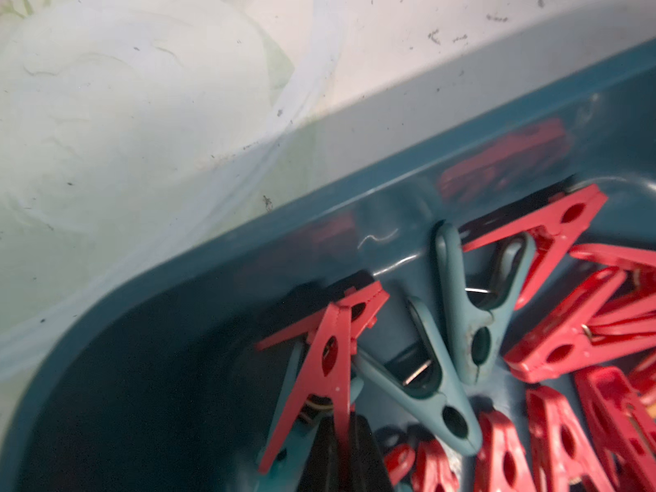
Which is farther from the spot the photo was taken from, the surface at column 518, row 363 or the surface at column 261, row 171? the surface at column 261, row 171
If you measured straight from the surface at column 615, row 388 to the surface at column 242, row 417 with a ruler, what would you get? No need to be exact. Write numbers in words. one hundred forty-five millimetres
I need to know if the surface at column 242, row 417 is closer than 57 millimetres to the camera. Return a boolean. false
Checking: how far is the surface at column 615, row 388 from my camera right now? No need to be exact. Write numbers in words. ninety-seven millimetres
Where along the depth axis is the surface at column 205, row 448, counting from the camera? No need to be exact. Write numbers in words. one hundred six millimetres
